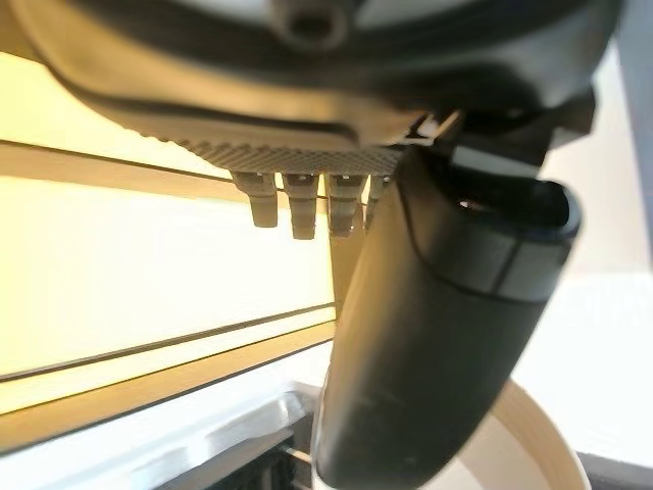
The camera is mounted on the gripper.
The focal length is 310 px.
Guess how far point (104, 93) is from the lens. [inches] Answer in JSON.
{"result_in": 2.4}

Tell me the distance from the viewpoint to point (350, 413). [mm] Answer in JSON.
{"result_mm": 88}

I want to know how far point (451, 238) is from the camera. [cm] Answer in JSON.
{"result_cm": 5.4}

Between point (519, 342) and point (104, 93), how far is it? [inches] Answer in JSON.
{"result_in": 3.9}

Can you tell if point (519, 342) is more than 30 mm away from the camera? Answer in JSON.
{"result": true}

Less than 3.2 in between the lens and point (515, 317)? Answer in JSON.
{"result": true}

